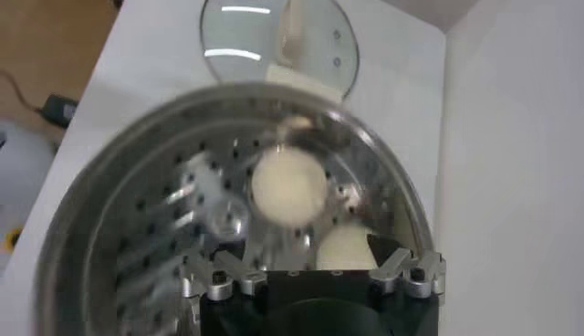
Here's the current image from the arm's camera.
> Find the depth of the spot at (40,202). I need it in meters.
roughly 0.372 m
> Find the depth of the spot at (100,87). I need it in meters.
roughly 0.423 m
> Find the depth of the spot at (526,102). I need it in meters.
roughly 0.459 m
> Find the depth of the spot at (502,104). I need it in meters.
roughly 0.496 m
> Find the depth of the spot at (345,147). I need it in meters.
roughly 0.307 m
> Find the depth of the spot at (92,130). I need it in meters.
roughly 0.407 m
